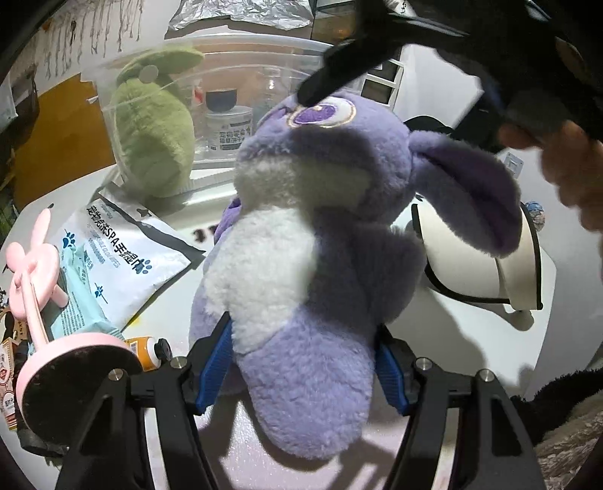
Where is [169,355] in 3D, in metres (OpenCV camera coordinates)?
(-0.096, 0.071, 0.140)

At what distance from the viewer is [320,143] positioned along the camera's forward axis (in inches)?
3.83

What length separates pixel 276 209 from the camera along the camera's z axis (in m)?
0.114

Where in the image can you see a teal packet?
[83, 305]

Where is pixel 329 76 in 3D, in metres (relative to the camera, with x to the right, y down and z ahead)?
(0.013, -0.078, 0.076)

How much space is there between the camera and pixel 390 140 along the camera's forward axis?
0.090 m

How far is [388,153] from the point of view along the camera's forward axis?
90 mm

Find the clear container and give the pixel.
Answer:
[233,75]

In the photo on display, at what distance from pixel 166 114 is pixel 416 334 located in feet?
1.085

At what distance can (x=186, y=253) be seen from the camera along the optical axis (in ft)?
0.666

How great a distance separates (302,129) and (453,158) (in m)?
0.072

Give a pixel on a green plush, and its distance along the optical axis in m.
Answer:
(154, 128), 0.181 m

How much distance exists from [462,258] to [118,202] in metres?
0.407

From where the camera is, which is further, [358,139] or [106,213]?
[106,213]

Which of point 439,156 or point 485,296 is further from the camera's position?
point 485,296

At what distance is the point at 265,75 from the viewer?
32.2cm

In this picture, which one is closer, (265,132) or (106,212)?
(265,132)

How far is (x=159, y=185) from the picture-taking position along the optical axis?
23.0 cm

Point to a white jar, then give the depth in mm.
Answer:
(230, 132), 342 mm

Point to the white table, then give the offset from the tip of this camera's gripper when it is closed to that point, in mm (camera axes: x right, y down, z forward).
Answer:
(471,369), offset (161, 70, 23)

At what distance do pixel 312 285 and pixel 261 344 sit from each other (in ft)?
0.109

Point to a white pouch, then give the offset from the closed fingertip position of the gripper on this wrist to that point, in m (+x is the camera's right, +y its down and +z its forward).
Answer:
(124, 259), offset (-0.168, -0.034, 0.046)

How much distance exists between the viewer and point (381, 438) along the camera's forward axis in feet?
0.388
